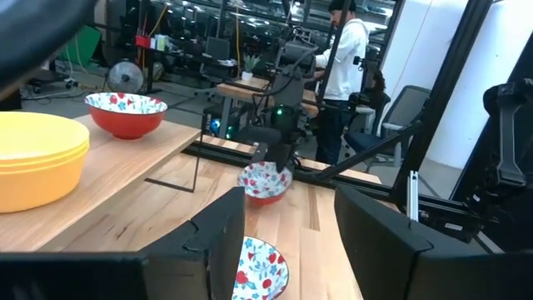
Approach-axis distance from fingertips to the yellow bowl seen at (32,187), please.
About 10.5 centimeters, forward only.
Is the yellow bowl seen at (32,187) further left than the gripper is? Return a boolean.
true
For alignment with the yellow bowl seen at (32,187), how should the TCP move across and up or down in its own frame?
Go 21.1 centimeters left and 5.0 centimeters down.
